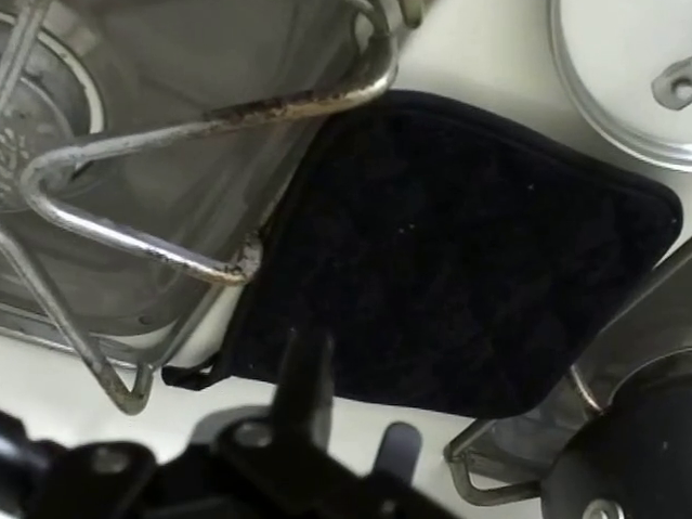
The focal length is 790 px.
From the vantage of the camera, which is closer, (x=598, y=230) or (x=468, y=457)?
(x=598, y=230)

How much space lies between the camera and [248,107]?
256 mm

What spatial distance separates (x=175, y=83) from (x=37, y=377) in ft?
0.567

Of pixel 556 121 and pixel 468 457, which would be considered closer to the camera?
pixel 556 121

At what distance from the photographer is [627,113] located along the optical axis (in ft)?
0.986

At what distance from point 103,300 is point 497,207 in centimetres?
18.0

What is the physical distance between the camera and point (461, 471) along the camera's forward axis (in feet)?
1.474

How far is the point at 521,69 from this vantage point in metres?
0.287

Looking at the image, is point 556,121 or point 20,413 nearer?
point 556,121

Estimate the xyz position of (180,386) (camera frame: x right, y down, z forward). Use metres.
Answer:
(-0.081, 0.063, 0.398)

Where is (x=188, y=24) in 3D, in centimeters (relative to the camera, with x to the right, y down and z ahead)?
(-5.4, -8.2, 28.5)

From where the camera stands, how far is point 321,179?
30.5 cm

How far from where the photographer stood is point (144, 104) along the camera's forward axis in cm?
30.4

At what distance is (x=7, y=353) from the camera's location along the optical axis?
37.7 centimetres

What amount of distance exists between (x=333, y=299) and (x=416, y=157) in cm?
8.1

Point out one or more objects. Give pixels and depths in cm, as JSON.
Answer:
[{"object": "pot", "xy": [664, 440], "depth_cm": 34.5}]

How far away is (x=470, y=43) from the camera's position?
0.278 meters

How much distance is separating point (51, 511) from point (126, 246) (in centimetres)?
19.5
